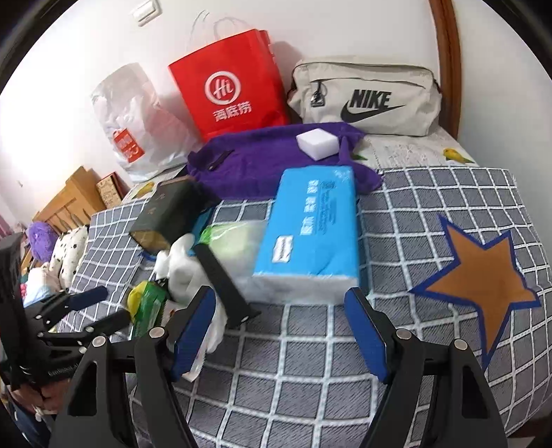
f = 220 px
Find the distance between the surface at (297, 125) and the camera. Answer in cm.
The surface at (297, 125) sits about 43.3 centimeters away.
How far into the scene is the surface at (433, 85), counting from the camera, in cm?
Close to 32.6 centimeters.
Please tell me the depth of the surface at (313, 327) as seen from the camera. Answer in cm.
The surface at (313, 327) sits about 18.0 centimeters away.
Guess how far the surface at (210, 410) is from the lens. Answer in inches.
Its depth is about 5.5 inches.
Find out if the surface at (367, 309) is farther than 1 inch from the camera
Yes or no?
yes
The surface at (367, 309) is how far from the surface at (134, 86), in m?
Estimated: 0.595 meters.
